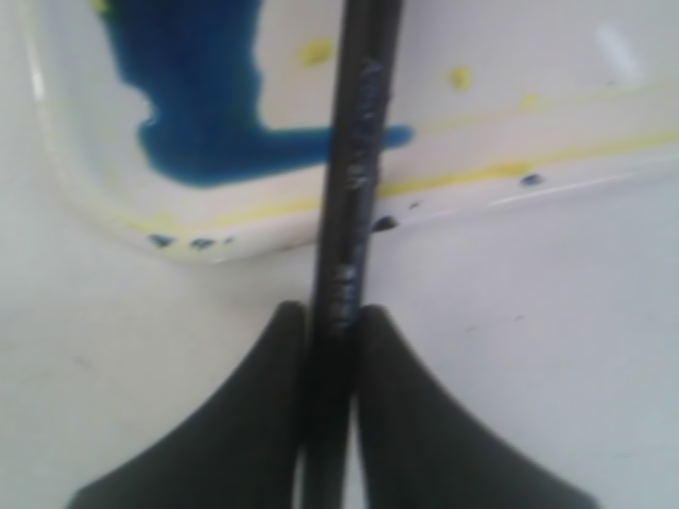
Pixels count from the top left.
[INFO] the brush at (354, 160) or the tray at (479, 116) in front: The brush
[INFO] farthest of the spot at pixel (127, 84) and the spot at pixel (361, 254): The spot at pixel (127, 84)
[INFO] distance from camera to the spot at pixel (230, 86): 5.0 inches
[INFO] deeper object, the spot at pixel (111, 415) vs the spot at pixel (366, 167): The spot at pixel (111, 415)
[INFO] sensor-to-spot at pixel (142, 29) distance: 4.9 inches
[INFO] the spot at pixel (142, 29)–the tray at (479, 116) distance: 3.3 inches
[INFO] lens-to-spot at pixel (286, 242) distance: 5.2 inches
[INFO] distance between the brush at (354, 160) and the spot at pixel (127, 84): 2.6 inches
